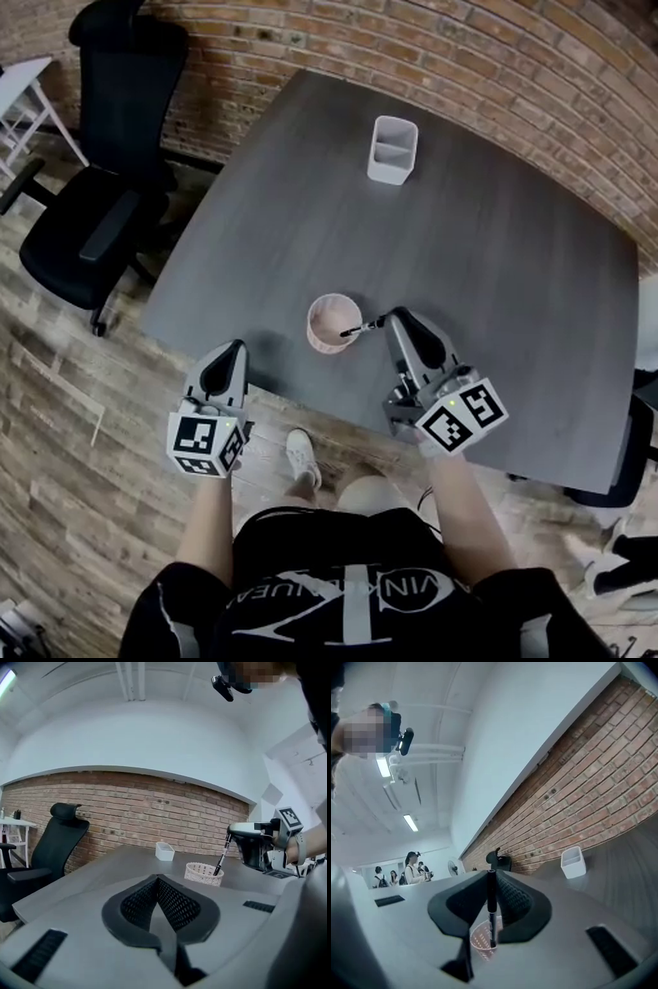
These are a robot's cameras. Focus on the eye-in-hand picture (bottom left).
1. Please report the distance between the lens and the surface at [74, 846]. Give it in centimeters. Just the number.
55.1
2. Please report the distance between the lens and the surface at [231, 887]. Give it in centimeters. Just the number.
31.0
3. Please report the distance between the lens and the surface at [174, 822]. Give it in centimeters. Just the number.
90.7
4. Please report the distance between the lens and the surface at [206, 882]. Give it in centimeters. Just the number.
16.8
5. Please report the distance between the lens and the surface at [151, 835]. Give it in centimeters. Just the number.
87.3
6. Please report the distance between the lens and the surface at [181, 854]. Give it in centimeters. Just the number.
80.8
